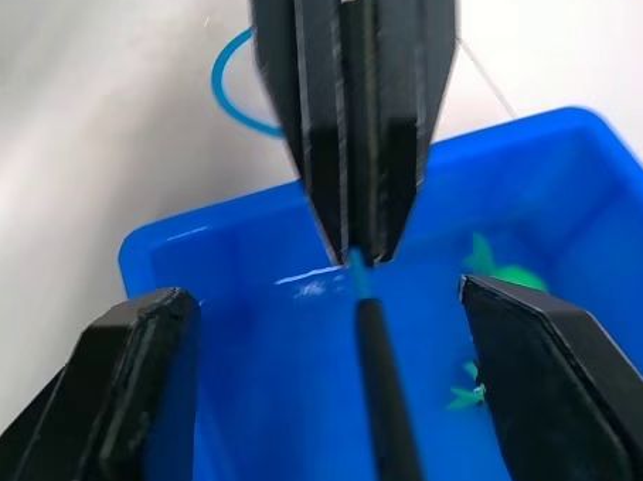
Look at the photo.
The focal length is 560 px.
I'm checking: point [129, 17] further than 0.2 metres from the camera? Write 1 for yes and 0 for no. 1
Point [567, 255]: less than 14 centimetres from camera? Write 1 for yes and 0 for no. 0
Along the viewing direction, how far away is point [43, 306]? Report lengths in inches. Approximately 8.7 inches.
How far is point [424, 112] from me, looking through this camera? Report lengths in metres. Approximately 0.096 metres.
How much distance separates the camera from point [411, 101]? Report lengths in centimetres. Approximately 9.5 centimetres.
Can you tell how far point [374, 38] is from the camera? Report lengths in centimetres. Approximately 9.3 centimetres.
